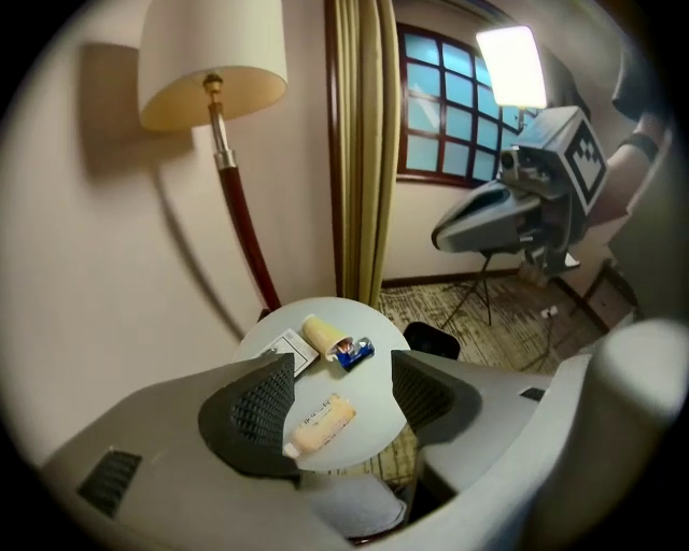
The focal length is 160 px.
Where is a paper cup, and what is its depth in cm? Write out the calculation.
Position in the image: (324, 337)
Edge pixels: (313, 346), (332, 326)
Apparent size = sqrt((332 - 313)**2 + (346 - 326)**2) = 28 px
Real size ~ 7.0 cm
Distance = focal length * real size / apparent size = 160 * 7.0 / 28 = 40.0 cm
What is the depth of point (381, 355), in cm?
40.6
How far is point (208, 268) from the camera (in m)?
0.603
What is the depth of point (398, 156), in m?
0.862
